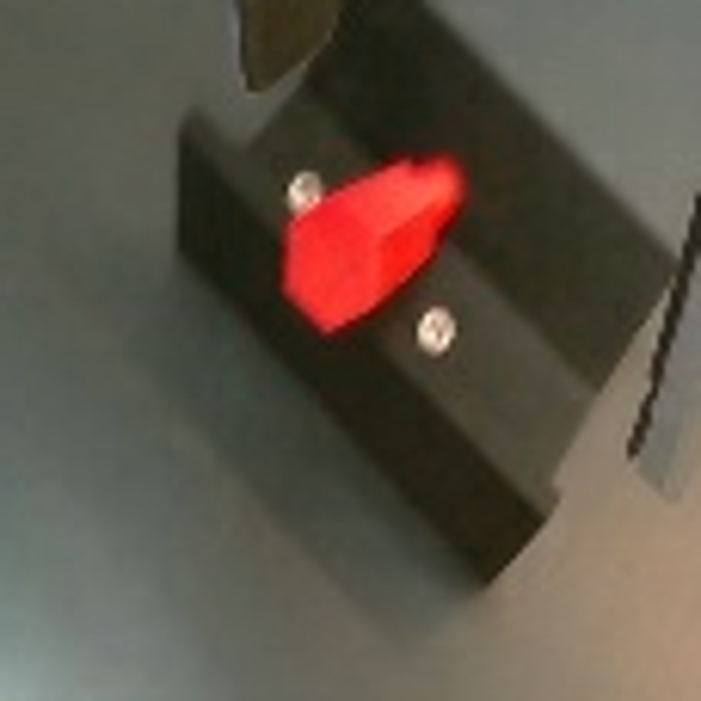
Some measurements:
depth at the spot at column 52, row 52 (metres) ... 0.306
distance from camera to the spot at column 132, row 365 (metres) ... 0.277
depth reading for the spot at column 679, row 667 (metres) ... 0.277
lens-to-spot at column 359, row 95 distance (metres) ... 0.304
